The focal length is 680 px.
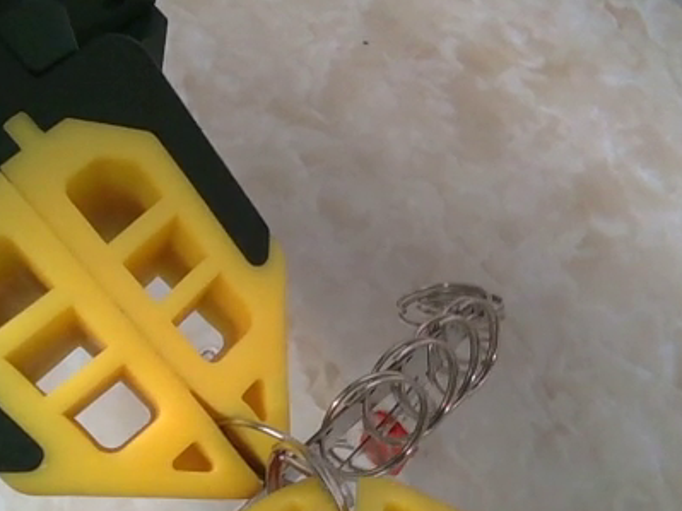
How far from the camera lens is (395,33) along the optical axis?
49.0 cm

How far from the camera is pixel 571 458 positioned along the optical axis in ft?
1.100

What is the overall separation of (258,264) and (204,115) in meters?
0.337

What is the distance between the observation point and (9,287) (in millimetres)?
99

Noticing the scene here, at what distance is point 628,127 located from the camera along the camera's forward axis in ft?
1.531

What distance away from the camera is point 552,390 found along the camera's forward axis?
0.354 meters

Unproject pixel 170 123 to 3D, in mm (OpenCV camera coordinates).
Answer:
(-25, -19, 99)

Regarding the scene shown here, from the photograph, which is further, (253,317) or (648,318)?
(648,318)

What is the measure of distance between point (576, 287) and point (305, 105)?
0.673 feet

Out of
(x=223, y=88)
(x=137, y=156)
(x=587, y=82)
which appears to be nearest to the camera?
(x=137, y=156)

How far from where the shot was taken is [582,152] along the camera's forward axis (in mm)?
449

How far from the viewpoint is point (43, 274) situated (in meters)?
0.091

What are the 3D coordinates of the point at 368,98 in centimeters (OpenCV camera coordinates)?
(1.8, -10.5, 45.0)

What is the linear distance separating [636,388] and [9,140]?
351 mm

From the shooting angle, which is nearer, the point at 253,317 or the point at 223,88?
the point at 253,317

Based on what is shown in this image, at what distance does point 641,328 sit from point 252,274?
0.333 meters

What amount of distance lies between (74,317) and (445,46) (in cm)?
44.0

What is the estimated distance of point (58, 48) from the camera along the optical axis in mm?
91

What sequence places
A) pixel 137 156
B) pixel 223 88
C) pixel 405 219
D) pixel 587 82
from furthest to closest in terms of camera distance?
1. pixel 587 82
2. pixel 223 88
3. pixel 405 219
4. pixel 137 156

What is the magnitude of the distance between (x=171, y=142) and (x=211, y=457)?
4.8cm

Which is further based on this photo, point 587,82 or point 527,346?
point 587,82

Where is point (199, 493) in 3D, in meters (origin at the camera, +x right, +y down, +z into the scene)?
(-0.022, 0.037, 0.103)

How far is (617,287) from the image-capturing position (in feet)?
1.292
